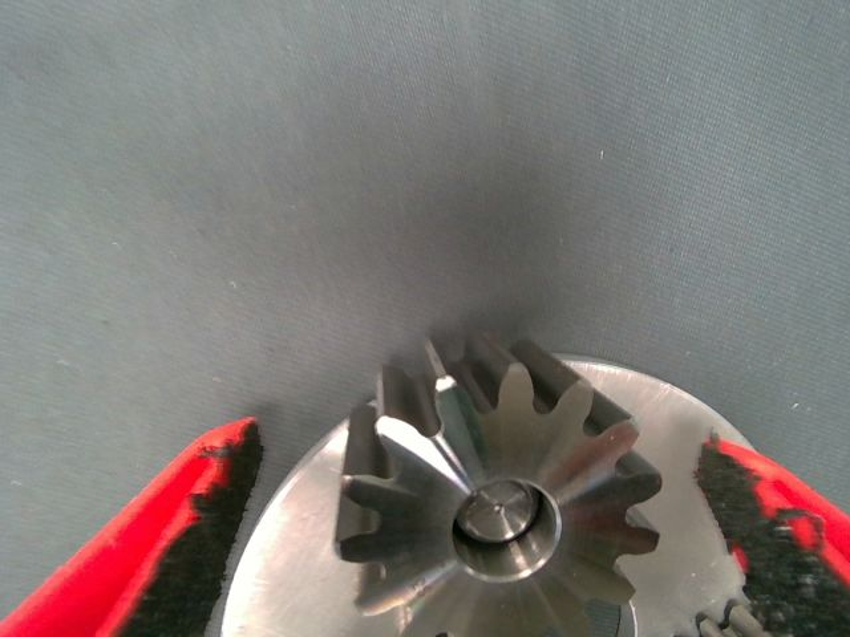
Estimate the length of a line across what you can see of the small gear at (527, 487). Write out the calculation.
Physical size ≈ 4.7 cm
Opposite edges: (341, 487), (659, 487)
Size in pixels = 659 - 341 = 318 px
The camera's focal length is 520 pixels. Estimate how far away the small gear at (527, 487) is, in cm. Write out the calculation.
Distance = focal length × physical size / size in pixels = 520 × 4.7 / 318 = 7.7 cm
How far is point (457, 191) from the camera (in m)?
0.106
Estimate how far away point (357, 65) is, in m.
0.099
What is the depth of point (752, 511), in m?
0.078
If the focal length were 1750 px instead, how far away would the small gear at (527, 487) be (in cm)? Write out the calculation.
Distance = focal length × physical size / size in pixels = 1750 × 4.7 / 318 = 25.9 cm
